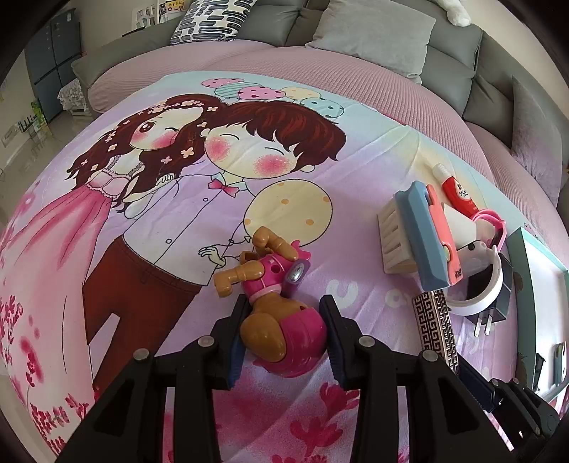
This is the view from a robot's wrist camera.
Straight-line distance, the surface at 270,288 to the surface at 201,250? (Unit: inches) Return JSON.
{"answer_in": 2.3}
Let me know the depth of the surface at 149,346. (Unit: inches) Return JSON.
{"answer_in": 4.0}
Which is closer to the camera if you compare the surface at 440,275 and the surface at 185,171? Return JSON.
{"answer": "surface at 440,275"}
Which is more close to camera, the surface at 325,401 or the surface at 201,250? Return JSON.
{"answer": "surface at 325,401"}
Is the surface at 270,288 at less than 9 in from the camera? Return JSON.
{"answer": true}
